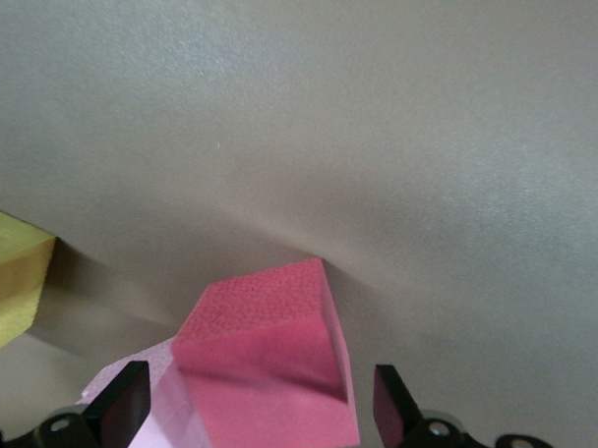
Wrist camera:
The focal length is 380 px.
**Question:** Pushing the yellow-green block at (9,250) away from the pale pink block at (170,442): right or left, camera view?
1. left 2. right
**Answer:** 1. left

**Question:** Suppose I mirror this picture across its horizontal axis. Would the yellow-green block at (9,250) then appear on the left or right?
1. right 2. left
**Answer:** 2. left

